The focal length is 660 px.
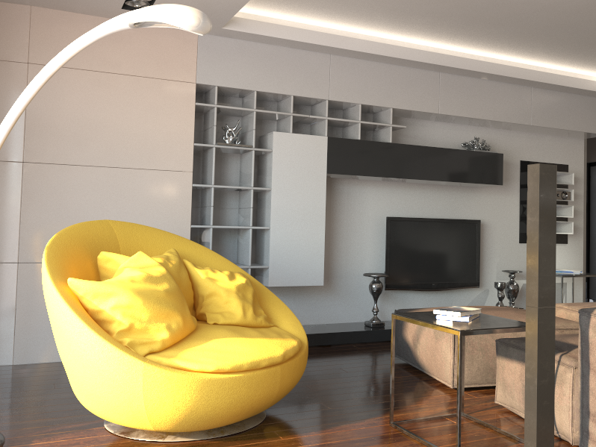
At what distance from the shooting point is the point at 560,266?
23.4 ft

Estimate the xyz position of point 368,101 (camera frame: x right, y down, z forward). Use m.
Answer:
(0.63, -1.09, 5.80)

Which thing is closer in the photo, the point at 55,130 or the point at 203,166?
the point at 55,130

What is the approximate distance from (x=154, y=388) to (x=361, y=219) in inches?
144

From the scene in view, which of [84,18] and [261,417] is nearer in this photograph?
[261,417]

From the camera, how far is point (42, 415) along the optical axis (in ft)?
11.8

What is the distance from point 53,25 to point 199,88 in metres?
1.13

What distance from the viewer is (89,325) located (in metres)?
2.85

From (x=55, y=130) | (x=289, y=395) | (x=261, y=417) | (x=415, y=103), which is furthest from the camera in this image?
(x=415, y=103)

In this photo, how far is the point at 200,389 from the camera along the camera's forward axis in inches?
114

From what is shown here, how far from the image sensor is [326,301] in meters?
6.08

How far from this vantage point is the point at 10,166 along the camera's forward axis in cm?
481

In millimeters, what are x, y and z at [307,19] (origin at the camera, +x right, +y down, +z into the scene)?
(77, -1669, 5334)

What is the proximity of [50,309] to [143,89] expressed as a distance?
100 inches

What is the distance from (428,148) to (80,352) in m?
4.01

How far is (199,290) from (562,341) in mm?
1957

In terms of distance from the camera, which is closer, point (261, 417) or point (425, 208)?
point (261, 417)

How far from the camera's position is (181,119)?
5.21 meters

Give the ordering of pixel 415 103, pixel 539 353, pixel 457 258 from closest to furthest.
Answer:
pixel 539 353 < pixel 415 103 < pixel 457 258

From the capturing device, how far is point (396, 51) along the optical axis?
566cm

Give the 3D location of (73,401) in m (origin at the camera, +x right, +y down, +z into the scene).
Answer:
(-1.22, 0.98, 3.84)

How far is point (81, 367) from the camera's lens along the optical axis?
2.88 metres

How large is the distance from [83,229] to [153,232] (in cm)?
51
